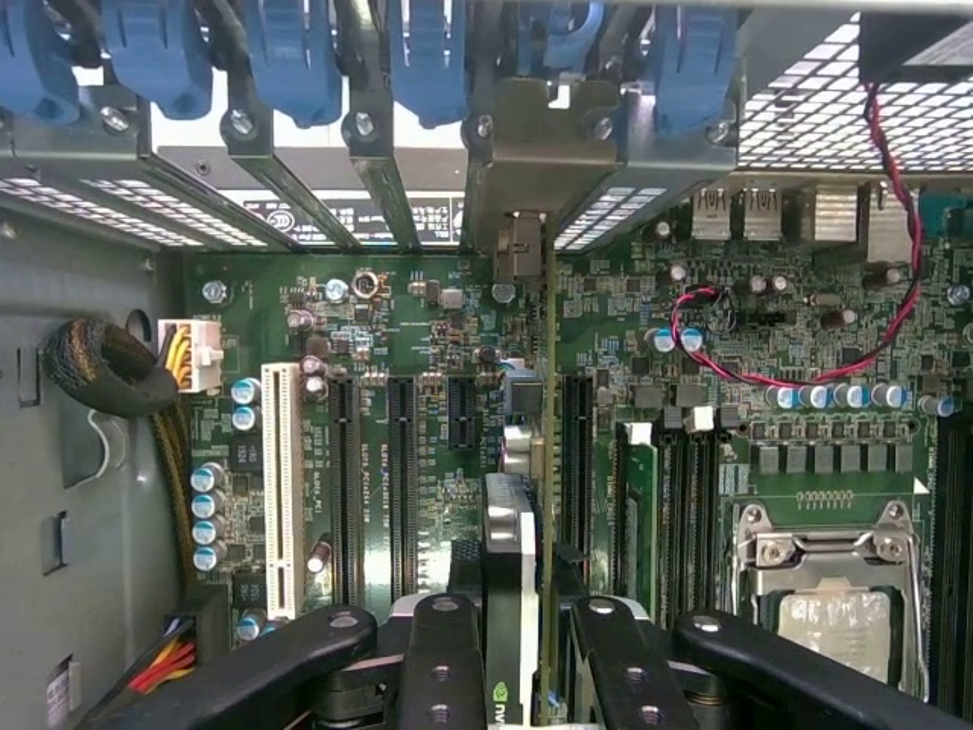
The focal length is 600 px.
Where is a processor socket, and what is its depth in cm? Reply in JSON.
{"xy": [830, 609], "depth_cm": 21.9}
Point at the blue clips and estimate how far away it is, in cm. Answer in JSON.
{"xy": [426, 55], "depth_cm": 8.8}
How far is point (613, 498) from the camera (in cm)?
21.8
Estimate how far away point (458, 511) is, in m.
0.216
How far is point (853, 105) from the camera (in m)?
0.127
